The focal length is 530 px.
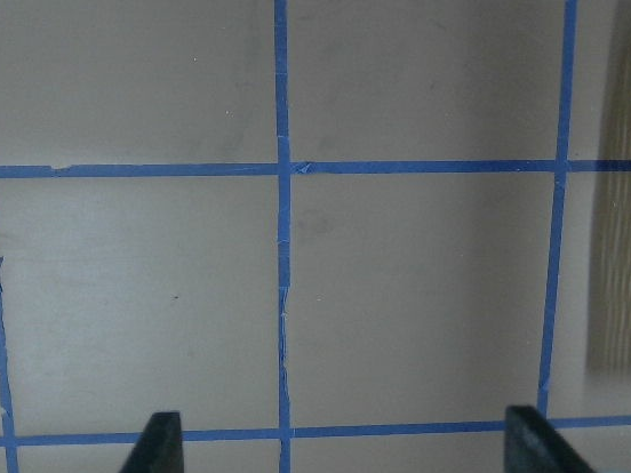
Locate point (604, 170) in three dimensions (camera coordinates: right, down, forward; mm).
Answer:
(248, -57, 463)

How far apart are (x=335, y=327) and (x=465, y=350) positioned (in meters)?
0.121

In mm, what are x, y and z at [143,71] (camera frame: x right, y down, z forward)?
(-137, -131, 416)

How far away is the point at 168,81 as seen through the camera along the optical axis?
419 mm

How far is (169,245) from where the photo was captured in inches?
17.51

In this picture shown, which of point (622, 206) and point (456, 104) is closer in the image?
point (456, 104)

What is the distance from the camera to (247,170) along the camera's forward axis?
0.438 metres

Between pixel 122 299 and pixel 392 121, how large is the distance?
0.273m

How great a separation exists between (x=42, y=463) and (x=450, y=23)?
520 mm

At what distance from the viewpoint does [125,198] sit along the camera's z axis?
434 millimetres

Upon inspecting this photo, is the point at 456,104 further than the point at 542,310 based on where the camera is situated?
No

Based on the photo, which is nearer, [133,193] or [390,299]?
[133,193]

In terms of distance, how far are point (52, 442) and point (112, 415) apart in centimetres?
6.1

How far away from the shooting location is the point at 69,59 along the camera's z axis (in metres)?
0.409

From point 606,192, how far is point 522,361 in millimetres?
167

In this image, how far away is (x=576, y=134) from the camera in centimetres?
45.5

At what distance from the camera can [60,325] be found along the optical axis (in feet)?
1.473

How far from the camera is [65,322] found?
17.67 inches

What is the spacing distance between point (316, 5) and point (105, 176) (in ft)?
0.717

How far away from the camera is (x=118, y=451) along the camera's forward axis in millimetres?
477

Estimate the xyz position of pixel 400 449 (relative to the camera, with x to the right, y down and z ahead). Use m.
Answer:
(0.079, 0.199, 0.500)
